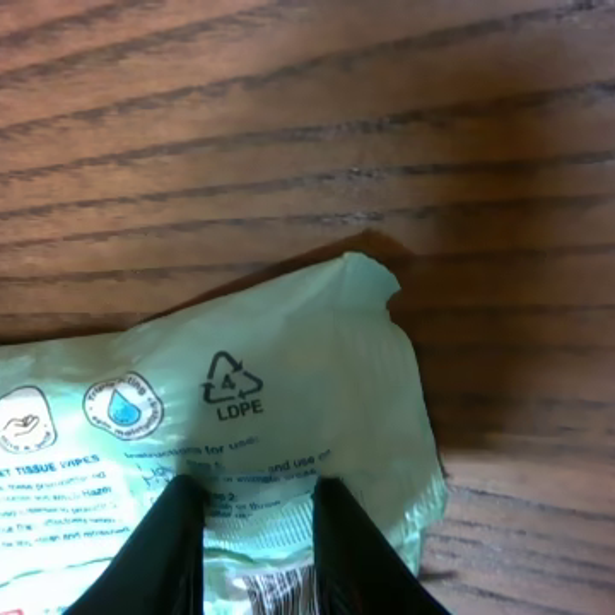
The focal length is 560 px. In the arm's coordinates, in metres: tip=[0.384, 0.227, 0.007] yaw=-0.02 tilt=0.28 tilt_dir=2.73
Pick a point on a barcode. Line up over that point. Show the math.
Barcode: at (289, 586)
Going straight down, the gripper lands at: (274, 508)
Offset right in the picture ≈ 0.002 m
Offset up in the picture ≈ -0.017 m
Picture right, in the arm's axes = (cos(yaw), sin(yaw)) = (cos(-0.02), sin(-0.02)) = (1.000, -0.020)
Picture up, in the arm's axes = (-sin(yaw), cos(yaw)) = (0.020, 1.000)
Move = offset right × picture right + offset up × picture up = 0.002 × (1.000, -0.020) + (-0.017) × (0.020, 1.000) = (0.002, -0.017) m
New position = tip + move = (0.384, 0.227) + (0.002, -0.017) = (0.386, 0.210) m
Distance to move = √(0.002² + (-0.017)²) = 0.017 m
Already lined up (within 0.02 m)? 0.017 < 0.02, so yes
